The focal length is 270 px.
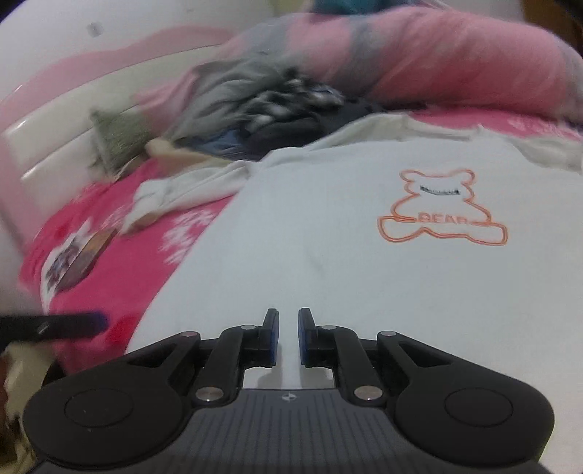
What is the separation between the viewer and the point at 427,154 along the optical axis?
13.60 inches

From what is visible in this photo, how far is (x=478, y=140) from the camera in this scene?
1.131ft

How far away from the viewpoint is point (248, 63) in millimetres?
425

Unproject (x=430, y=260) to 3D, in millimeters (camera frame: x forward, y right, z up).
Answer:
(193, 110, -8)

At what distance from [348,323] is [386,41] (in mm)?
604

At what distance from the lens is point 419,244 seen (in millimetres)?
211

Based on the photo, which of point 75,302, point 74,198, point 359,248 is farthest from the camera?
point 74,198

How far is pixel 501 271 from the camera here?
0.162m

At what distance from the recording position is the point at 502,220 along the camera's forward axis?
20.3 centimetres

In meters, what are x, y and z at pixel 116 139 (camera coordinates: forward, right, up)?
(0.659, -0.529, 0.338)

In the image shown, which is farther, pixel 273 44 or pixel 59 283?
pixel 273 44

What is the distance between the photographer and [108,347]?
7.55 inches

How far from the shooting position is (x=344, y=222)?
10.17 inches

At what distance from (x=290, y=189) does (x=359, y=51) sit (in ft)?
1.390

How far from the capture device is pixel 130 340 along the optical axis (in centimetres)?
19.2

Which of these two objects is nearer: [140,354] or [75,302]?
[140,354]

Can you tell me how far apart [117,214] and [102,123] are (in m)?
0.479

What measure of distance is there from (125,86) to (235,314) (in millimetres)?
1087

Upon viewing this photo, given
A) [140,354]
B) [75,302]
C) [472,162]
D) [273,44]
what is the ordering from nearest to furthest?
[140,354] < [75,302] < [472,162] < [273,44]

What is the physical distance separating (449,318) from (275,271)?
142mm

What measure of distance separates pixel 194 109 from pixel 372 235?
17.12 inches

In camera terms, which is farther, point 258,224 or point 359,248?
point 258,224

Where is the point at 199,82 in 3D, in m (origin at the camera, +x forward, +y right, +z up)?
(0.556, -0.224, 0.414)
